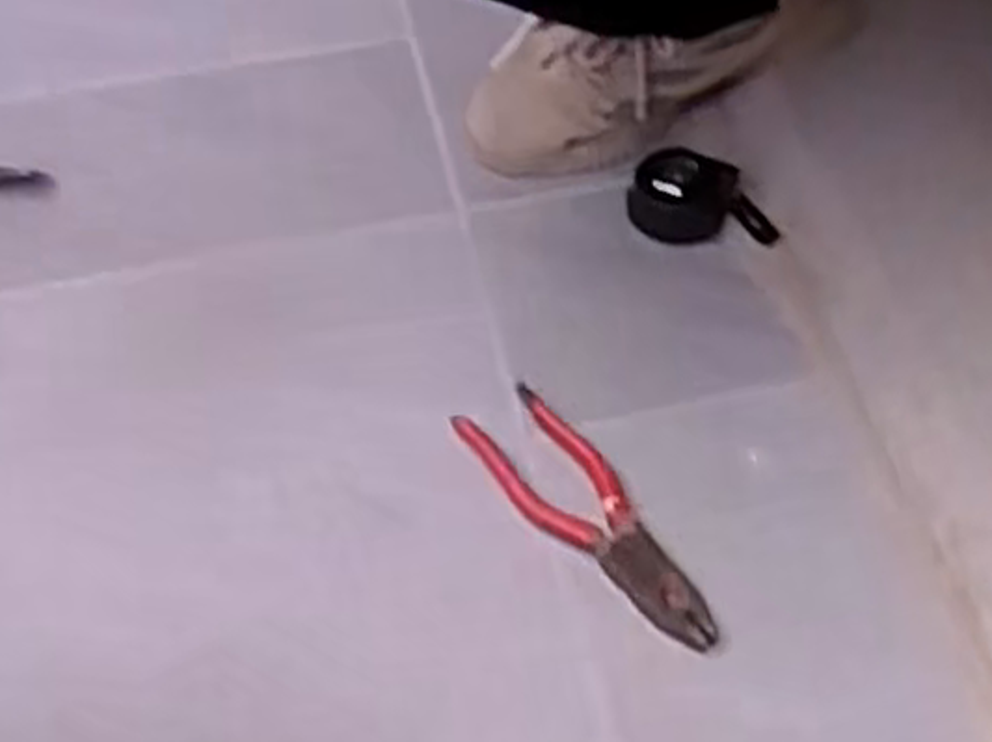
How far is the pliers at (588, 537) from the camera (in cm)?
75.7
